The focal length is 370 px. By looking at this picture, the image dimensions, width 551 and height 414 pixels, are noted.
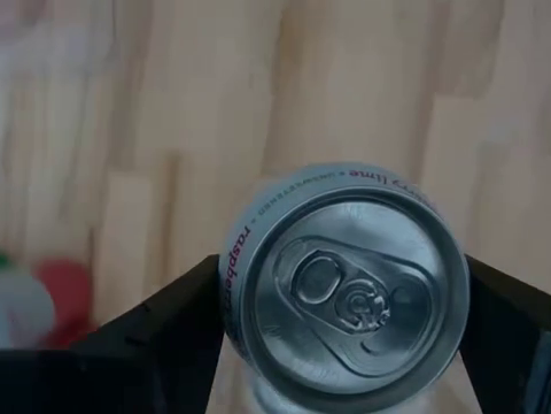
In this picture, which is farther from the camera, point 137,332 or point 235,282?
point 235,282

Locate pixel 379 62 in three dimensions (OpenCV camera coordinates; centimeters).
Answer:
(9.0, -12.5, 31.8)

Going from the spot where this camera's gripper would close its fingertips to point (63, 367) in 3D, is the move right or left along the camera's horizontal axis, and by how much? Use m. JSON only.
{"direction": "left", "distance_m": 0.038}

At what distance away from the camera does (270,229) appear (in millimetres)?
94

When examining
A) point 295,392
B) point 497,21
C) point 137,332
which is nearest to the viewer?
point 137,332

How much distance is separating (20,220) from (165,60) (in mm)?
193

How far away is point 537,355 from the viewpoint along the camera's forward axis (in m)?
0.061

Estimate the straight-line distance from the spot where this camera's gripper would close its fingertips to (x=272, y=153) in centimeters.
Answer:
22.8

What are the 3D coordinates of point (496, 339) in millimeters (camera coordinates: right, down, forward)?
(44, 27, 72)

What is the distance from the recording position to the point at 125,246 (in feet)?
1.106

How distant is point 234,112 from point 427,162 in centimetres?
17.4

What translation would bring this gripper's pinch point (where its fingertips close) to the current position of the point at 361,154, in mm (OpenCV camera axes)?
(60, -66, 214)

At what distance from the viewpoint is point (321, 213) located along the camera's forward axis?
9.5cm

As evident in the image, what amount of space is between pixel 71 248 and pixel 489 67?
402 mm

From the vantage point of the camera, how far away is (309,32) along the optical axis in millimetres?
319

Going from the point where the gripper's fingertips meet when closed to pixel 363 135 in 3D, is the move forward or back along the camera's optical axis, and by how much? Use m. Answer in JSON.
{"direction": "forward", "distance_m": 0.213}

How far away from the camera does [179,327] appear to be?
71 mm

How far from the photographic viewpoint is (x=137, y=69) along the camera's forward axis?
1.076ft

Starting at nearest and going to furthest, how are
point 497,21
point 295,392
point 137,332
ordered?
point 137,332
point 295,392
point 497,21

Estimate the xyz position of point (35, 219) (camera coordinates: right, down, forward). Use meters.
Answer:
(-0.215, 0.011, 0.340)

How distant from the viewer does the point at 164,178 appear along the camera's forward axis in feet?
1.089

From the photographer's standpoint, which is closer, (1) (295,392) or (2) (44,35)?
(1) (295,392)

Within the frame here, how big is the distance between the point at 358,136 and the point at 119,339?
0.290m

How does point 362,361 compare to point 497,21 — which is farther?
point 497,21

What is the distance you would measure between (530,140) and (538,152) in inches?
0.49

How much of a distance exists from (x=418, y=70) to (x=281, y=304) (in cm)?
29.1

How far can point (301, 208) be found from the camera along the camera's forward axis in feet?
0.308
